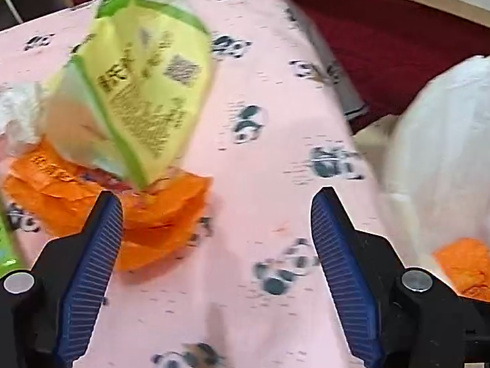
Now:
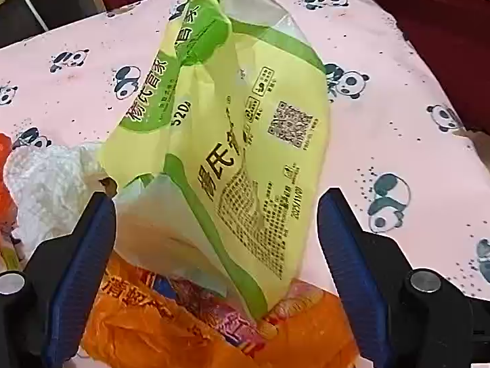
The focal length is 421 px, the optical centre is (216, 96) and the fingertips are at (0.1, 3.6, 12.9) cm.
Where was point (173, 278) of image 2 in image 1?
[92, 168]
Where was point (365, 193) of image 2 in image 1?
[232, 118]
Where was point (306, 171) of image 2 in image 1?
[190, 101]
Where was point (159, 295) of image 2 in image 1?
[79, 176]
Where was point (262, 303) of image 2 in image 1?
[143, 177]
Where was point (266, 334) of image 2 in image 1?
[148, 201]
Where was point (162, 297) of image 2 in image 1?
[81, 178]
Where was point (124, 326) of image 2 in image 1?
[53, 195]
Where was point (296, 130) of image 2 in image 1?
[184, 74]
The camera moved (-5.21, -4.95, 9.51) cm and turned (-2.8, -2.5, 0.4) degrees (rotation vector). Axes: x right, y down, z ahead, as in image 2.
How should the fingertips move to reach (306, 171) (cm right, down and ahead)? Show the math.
In image 1: (190, 101)
Lens distortion: small
With the camera's turn undone = (190, 101) rotated by (2.8, 2.5, -0.4) degrees = (208, 81)
Shift in x = 208 − 306 = -98 px
Pixels from centre = 208 − 216 = -8 px
Depth = (focal length × move right − pixels from centre × move ahead) ÷ shift = (421 × (-5.21) − (-8) × 9.51) ÷ (-98) = (-2193.41 − (-76.08)) ÷ (-98) = -2117.33 ÷ (-98) = 21.6 cm
Right of the camera = (x − centre x) × depth ÷ focal length = (306 − 216) × 21.6 ÷ 421 = 4.6 cm
Down from the camera = (y − centre y) × depth ÷ focal length = (171 − 96) × 21.6 ÷ 421 = 3.8 cm
From the fingertips = (right, down, depth) − fingertips = (4.6, 3.8, 21.6) − (0.1, 3.6, 12.9) = (4.5, 0.2, 8.7) cm
If I closed now, would that point be between the fingertips? no
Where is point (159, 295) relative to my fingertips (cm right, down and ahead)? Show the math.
In image 1: (79, 176)
Lens distortion: too large to triangulate
Estimated depth ≈ 17.7 cm
Right of the camera ≈ -2.6 cm
Down from the camera ≈ 9.1 cm
From the fingertips = (right, down, depth) − fingertips = (-2.6, 9.1, 17.7) − (0.1, 3.6, 12.9) = (-2.7, 5.5, 4.8) cm
If I closed now, would that point be between the fingertips? no
